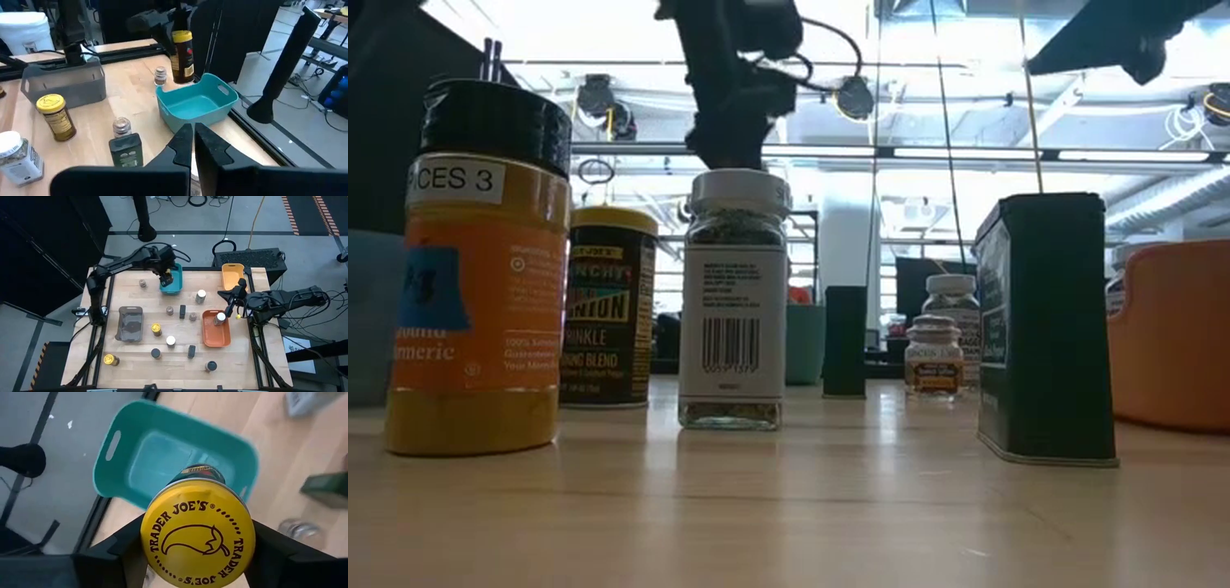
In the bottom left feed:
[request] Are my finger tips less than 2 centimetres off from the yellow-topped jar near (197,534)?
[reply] no
